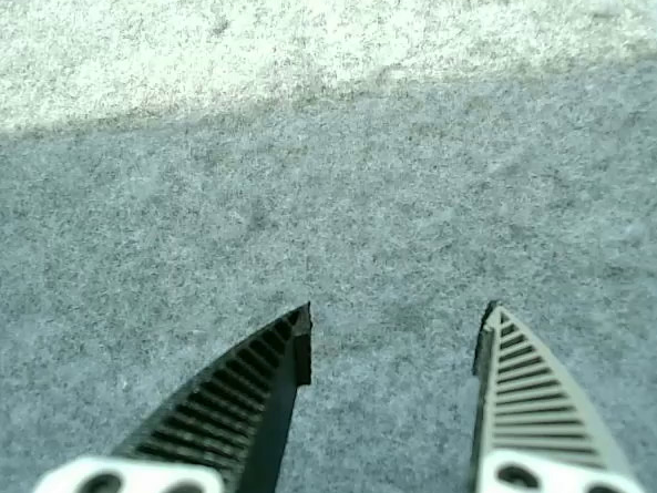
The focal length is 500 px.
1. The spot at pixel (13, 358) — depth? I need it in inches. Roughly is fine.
Roughly 7 inches
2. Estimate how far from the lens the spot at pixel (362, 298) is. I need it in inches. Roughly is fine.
Roughly 6 inches
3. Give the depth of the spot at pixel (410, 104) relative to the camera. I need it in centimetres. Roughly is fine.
Roughly 18 centimetres
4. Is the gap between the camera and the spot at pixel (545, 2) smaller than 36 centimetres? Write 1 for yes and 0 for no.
1
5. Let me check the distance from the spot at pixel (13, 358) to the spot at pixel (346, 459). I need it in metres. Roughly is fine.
Roughly 0.13 metres
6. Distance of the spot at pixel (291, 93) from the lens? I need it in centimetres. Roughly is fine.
Roughly 19 centimetres
